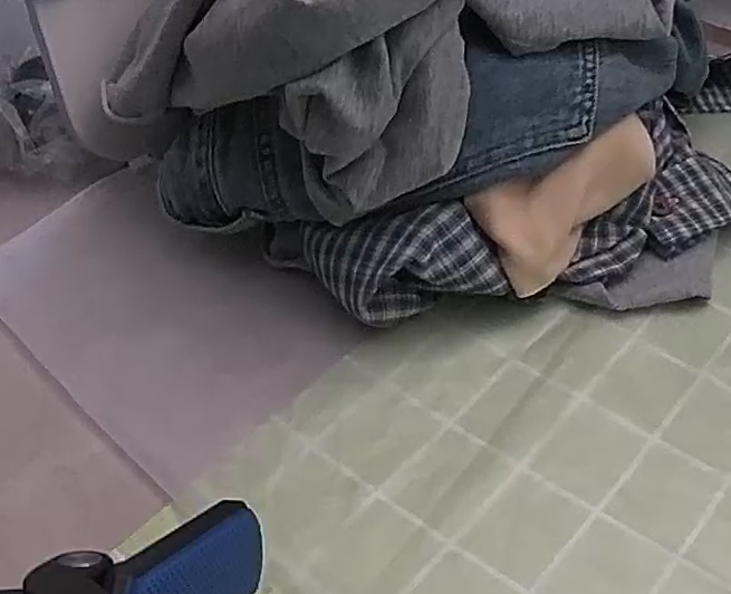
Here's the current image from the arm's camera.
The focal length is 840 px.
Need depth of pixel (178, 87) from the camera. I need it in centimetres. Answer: about 41.4 centimetres
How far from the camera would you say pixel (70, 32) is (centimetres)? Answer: about 47.0 centimetres
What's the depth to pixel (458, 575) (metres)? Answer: about 0.304 metres
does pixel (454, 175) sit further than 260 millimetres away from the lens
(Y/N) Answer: Y
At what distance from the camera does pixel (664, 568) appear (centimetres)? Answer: about 29.3 centimetres
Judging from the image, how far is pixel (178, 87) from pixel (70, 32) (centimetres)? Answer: about 11.4 centimetres
